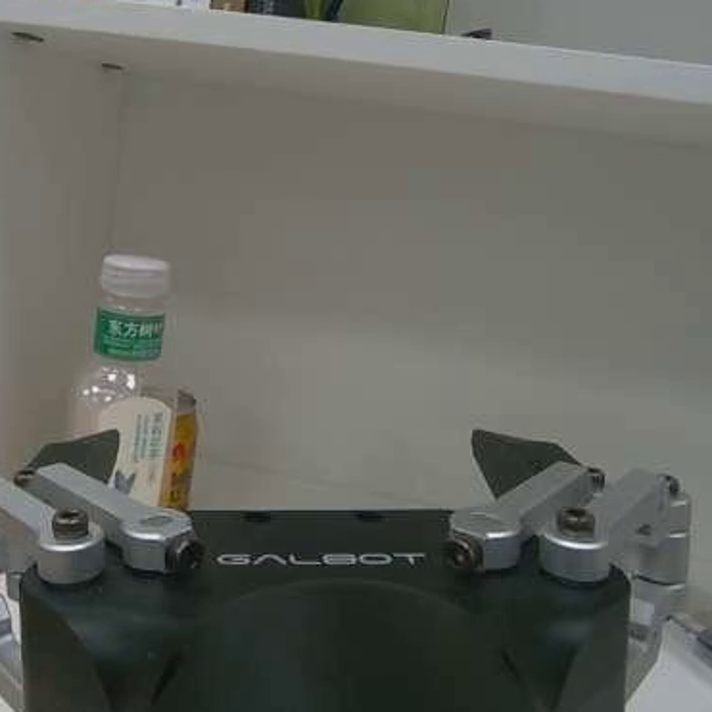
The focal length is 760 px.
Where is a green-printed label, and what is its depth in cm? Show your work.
Location: (125, 336)
Edges: (94, 332), (161, 339)
Span in the image = sqrt((161 - 94)^2 + (339 - 332)^2) = 67 px
Real span ≈ 3.9 cm
Depth = focal length * real span / span in the image = 760 * 3.9 / 67 = 44.2 cm
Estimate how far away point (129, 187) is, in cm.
65.8
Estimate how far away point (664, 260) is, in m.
0.59
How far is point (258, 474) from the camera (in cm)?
66.2
